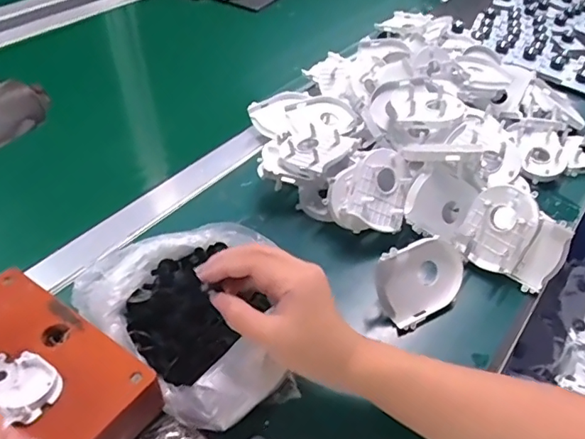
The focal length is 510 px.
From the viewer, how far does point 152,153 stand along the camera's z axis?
3.872 feet

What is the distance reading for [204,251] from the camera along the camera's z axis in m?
0.474

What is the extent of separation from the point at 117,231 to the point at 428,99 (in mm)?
542

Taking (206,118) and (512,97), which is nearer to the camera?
(512,97)

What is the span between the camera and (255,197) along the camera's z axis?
53.7 centimetres

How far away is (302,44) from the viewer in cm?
108.4

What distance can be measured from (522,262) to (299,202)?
23.3 cm

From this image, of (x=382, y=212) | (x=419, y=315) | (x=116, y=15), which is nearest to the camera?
(x=419, y=315)

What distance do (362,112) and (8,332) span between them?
15.64 inches

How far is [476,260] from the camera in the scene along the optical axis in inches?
19.11

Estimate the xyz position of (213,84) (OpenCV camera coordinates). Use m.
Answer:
(-0.171, -0.295, 1.128)

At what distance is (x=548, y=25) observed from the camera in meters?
0.821

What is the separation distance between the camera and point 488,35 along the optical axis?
80.4 cm

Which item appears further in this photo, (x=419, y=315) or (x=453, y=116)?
(x=453, y=116)

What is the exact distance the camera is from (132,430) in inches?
13.74

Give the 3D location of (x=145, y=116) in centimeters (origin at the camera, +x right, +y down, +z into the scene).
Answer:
(-30.8, -21.8, 110.6)

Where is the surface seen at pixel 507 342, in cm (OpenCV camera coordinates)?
(19.0, 10.8, 43.2)

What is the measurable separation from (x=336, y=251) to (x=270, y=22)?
67.8 cm

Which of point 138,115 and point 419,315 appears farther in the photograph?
point 138,115

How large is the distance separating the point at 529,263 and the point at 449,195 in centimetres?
10.1

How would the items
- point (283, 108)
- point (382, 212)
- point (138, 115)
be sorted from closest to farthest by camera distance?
point (382, 212)
point (283, 108)
point (138, 115)

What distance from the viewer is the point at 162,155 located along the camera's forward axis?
119.7 cm

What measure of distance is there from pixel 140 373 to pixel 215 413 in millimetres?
60
